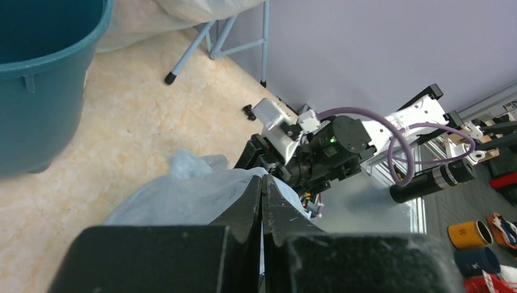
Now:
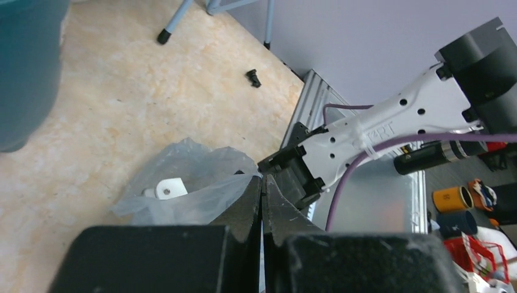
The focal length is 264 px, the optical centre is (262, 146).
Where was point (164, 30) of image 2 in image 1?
[170, 72]
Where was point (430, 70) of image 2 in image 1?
moved
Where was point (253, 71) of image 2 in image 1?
[249, 106]
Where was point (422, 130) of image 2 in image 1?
moved
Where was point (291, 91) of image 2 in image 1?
hidden
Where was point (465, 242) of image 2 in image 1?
[487, 281]
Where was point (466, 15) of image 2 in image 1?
[437, 54]
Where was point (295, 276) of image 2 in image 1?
on the gripper
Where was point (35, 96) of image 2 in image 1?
[61, 125]
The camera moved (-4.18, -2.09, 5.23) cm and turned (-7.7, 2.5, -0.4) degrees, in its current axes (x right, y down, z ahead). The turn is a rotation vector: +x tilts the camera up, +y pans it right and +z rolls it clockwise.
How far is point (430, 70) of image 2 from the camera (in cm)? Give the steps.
In image 1: it moved, so can't triangulate
Estimated depth ~ 25.2 cm
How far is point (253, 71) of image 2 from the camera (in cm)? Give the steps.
In image 1: (249, 106)
Lens distortion: small
Without the rotation = (249, 106) rotated by (7.7, -2.5, 0.4) degrees = (237, 68)
Disparity in x = 237 - 253 = -16 px
Pixels from centre = 237 - 262 = -25 px
Depth = (focal length * move right - pixels from centre * move ahead) / disparity = (264 * (-4.18) - (-25) * 5.23) / (-16) = (-1103.52 - (-130.75)) / (-16) = -972.77 / (-16) = 60.8 cm
